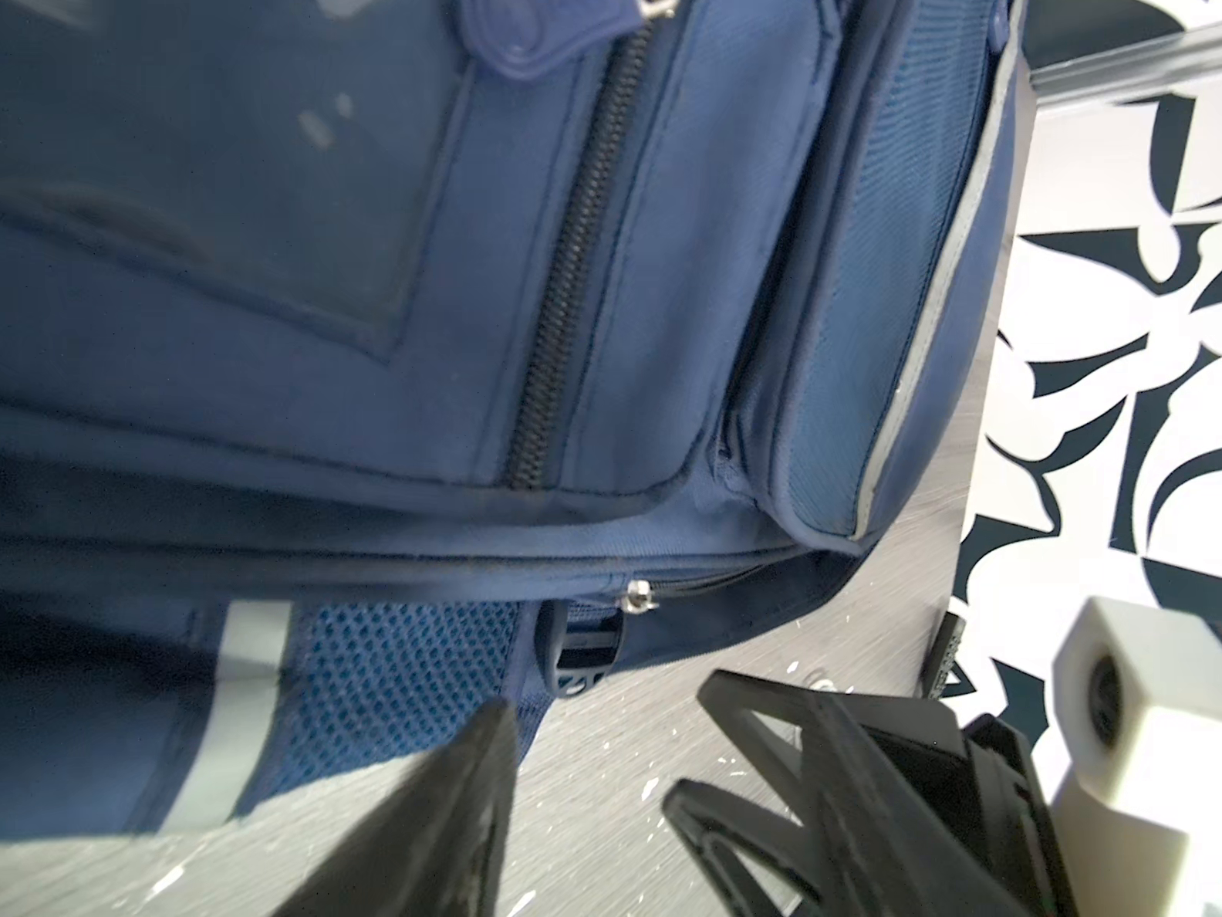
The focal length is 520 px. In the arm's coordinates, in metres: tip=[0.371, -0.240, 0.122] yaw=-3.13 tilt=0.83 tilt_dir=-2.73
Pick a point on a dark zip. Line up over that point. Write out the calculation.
Dark zip: at (539, 407)
Where the gripper would land: (505, 629)
Error right in the image ≈ -0.008 m (as if seen from straight overhead; perspective puts the point's pixel right of the landing spot)
Error up in the image ≈ 0.056 m
Image right, in the arm's axes = (cos(yaw), sin(yaw)) = (cos(-3.13), sin(-3.13)) = (-1.000, -0.012)
Image up, in the arm's axes = (-sin(yaw), cos(yaw)) = (0.012, -1.000)
Move = error right · image right + error up · image up = -0.008 · (-1.000, -0.012) + 0.056 · (0.012, -1.000) = (0.009, -0.056) m
Goal = tip + move = (0.371, -0.240) + (0.009, -0.056) = (0.380, -0.296) m
Distance to move = √(0.009² + (-0.056)²) = 0.057 m
Lined up before moving (within 0.02 m)? 0.057 ≥ 0.02, so no
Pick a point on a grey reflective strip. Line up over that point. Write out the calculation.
Grey reflective strip: at (971, 194)
Where the gripper would land: (505, 629)
Error right in the image ≈ 0.173 m
Error up in the image ≈ 0.117 m
Image right, in the arm's axes = (cos(yaw), sin(yaw)) = (cos(-3.13), sin(-3.13)) = (-1.000, -0.012)
Image up, in the arm's axes = (-sin(yaw), cos(yaw)) = (0.012, -1.000)
Move = error right · image right + error up · image up = 0.173 · (-1.000, -0.012) + 0.117 · (0.012, -1.000) = (-0.172, -0.119) m
Goal = tip + move = (0.371, -0.240) + (-0.172, -0.119) = (0.199, -0.359) m
Distance to move = √((-0.172)² + (-0.119)²) = 0.209 m
Lined up before moving (within 0.02 m)? 0.209 ≥ 0.02, so no
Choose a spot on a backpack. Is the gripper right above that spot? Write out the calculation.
Backpack: at (437, 329)
Where the gripper would land: (505, 629)
Error right in the image ≈ -0.025 m
Error up in the image ≈ 0.068 m
Image right, in the arm's axes = (cos(yaw), sin(yaw)) = (cos(-3.13), sin(-3.13)) = (-1.000, -0.012)
Image up, in the arm's axes = (-sin(yaw), cos(yaw)) = (0.012, -1.000)
Move = error right · image right + error up · image up = -0.025 · (-1.000, -0.012) + 0.068 · (0.012, -1.000) = (0.026, -0.068) m
Goal = tip + move = (0.371, -0.240) + (0.026, -0.068) = (0.397, -0.308) m
Distance to move = √(0.026² + (-0.068)²) = 0.073 m
Lined up (within 0.02 m)? 0.073 ≥ 0.02, so no
